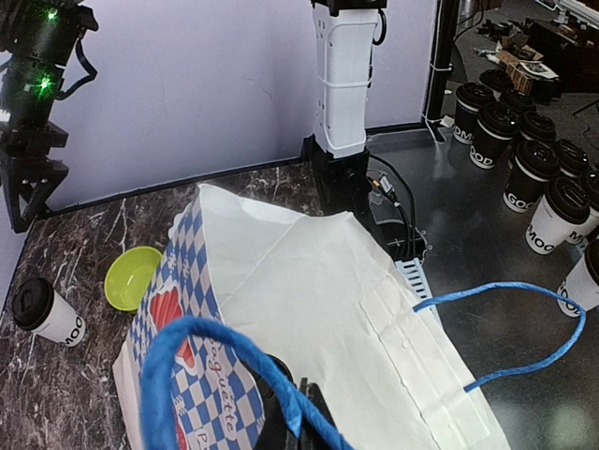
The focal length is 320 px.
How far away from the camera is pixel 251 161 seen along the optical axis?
2.346 ft

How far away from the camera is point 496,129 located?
1.593ft

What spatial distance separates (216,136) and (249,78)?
0.149m

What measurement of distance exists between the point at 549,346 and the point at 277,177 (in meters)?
0.561

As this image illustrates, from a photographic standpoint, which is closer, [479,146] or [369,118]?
[479,146]

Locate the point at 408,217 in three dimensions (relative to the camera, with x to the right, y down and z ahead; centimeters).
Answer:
(19.7, -1.4, 51.8)

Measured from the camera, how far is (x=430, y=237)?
49.0 centimetres

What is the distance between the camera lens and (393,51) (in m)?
0.545

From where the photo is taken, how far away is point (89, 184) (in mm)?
684

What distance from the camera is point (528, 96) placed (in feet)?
1.737

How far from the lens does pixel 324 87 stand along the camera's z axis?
0.342 metres

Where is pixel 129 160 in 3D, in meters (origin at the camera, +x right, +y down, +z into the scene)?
(-0.368, -0.148, 0.656)

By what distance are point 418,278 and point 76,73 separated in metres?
0.706

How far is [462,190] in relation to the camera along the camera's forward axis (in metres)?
0.542

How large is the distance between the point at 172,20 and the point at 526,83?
113.43 inches

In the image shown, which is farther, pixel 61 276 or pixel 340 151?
pixel 61 276

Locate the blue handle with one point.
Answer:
(206,327)

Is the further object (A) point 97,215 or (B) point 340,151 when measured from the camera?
(A) point 97,215
